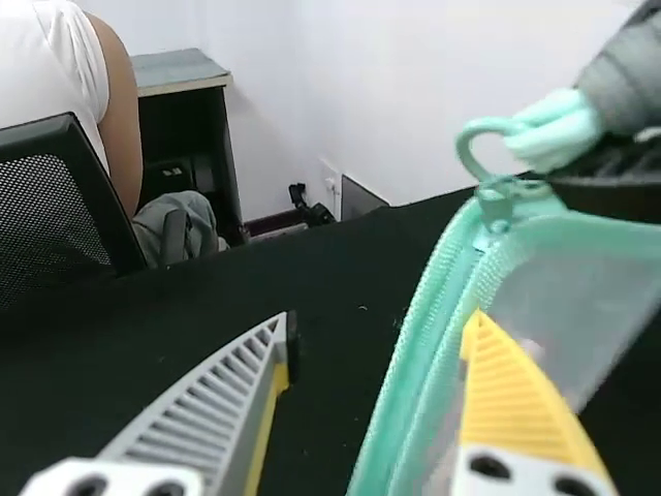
the spot at pixel column 187, row 432 depth value: 8.9 centimetres
the spot at pixel column 331, row 301 camera distance: 46.5 centimetres
depth reading for the spot at pixel column 291, row 462: 32.3 centimetres
